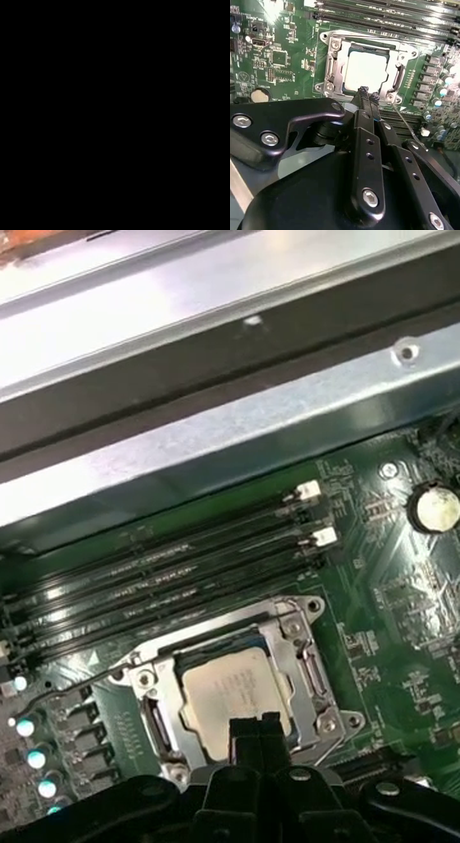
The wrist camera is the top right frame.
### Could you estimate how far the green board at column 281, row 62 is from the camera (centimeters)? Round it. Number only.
21

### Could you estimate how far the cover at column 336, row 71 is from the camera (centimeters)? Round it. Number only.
21

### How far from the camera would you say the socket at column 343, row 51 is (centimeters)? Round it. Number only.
20

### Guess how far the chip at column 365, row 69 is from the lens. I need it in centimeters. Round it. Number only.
20

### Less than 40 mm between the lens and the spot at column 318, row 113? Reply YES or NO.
NO

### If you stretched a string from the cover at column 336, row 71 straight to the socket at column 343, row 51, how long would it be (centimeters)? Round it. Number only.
2

